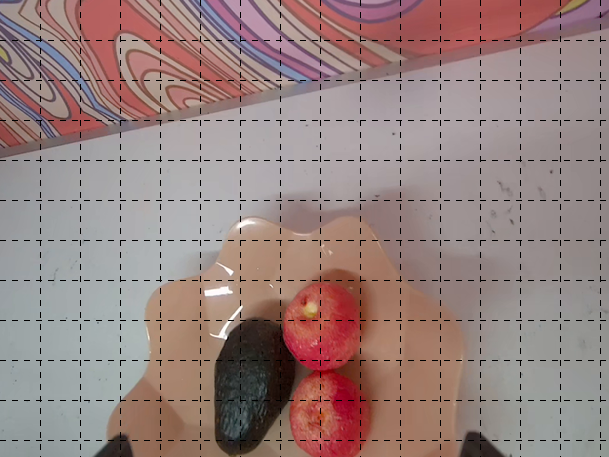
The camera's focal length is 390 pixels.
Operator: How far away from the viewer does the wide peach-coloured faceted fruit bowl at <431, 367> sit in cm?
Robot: Somewhere near 25.1 centimeters.
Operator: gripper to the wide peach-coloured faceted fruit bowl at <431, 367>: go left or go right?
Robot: Pretty sure it's right.
